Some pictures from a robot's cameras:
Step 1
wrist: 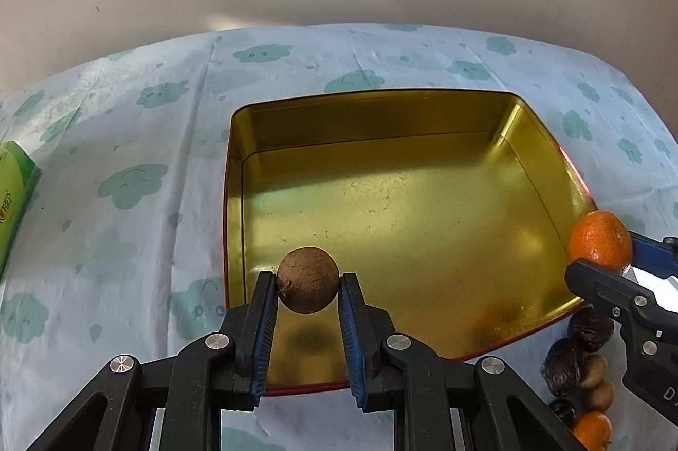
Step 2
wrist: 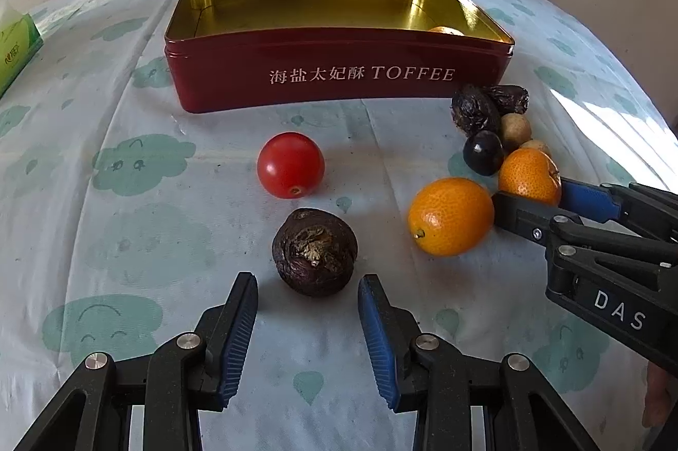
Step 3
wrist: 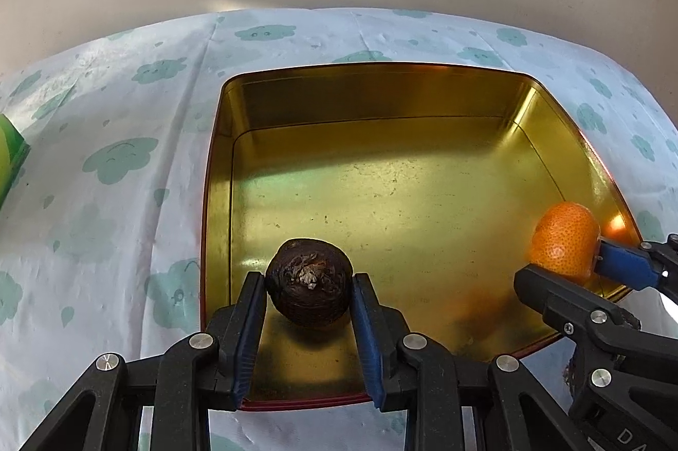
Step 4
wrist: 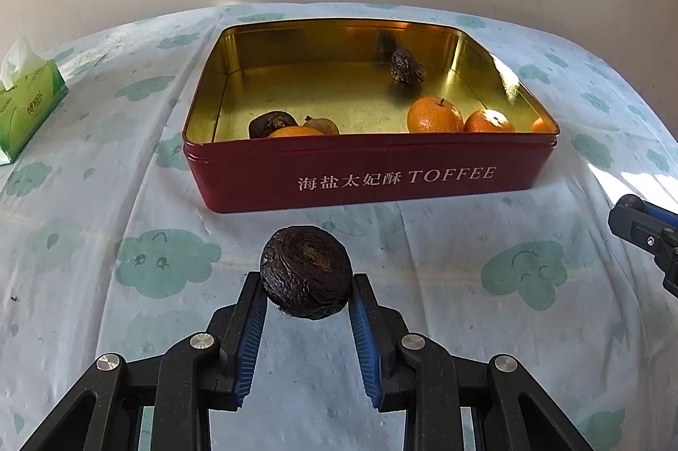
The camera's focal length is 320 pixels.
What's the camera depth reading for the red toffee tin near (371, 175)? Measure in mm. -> 167 mm
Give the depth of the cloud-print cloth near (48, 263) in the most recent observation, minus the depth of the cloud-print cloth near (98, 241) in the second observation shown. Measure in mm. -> 22 mm
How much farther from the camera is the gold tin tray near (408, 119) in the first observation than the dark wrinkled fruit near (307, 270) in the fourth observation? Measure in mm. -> 123 mm
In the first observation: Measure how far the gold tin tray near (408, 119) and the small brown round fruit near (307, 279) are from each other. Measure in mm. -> 169 mm
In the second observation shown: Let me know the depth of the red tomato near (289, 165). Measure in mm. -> 135 mm
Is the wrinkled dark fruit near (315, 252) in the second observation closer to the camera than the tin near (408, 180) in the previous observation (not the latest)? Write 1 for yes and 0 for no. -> 1
